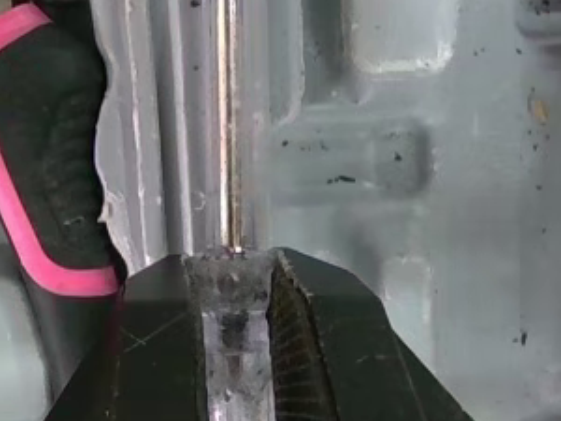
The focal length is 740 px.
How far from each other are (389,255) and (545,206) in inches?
1.04

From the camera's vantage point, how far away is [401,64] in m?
0.112

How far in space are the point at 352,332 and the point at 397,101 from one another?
0.053 m

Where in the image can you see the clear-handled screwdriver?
[227, 17]

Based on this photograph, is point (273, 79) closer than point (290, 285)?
No

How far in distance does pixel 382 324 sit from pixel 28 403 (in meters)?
0.068

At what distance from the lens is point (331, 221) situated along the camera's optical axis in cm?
12.1

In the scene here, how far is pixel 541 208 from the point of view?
12.7 cm

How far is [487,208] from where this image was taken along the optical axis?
126 mm

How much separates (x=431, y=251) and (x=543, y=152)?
0.023m

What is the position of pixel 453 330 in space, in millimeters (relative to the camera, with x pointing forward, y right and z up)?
(130, 29, -20)

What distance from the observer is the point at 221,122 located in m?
0.105

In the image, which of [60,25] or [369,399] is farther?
[60,25]

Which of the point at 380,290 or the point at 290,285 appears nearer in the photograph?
the point at 290,285

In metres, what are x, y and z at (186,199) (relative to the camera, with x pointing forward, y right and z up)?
(0.108, -0.014, 0.002)

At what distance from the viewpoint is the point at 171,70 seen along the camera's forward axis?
0.345ft

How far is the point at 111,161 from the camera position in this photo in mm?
108

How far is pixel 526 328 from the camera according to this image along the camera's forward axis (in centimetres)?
13.1
